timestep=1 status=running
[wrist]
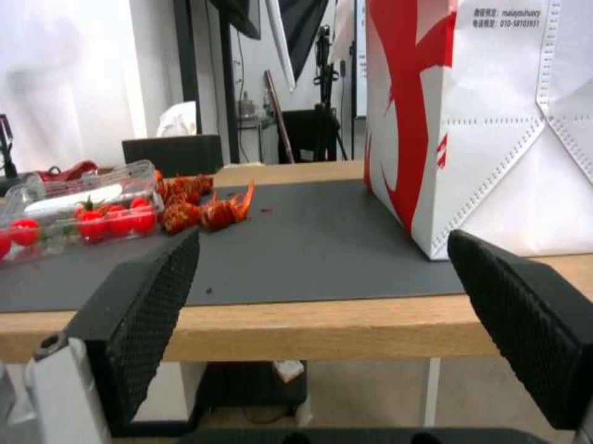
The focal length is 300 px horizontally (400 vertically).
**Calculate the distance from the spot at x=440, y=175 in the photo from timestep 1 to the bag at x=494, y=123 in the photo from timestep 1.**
Approximately 55 mm

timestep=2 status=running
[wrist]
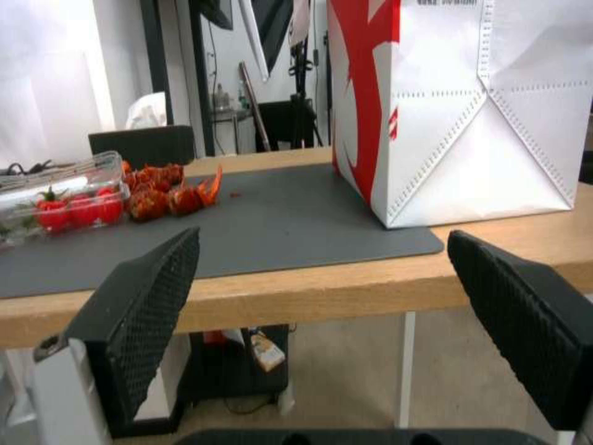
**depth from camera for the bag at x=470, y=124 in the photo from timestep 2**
Approximately 277 mm

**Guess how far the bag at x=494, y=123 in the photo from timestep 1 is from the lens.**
Approximately 252 mm

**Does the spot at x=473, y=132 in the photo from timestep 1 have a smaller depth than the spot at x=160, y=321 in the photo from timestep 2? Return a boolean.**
False

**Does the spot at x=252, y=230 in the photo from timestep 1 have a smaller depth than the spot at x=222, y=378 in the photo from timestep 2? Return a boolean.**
True

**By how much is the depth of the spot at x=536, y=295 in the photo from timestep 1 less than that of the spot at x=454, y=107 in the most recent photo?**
194 mm

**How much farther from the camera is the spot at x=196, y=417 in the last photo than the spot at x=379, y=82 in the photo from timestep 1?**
777 mm

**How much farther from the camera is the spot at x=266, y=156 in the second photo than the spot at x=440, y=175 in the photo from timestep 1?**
542 mm

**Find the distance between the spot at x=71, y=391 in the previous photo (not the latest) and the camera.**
Approximately 62 mm

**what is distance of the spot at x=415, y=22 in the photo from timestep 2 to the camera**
Approximately 258 mm

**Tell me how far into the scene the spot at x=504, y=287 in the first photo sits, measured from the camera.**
Approximately 89 mm

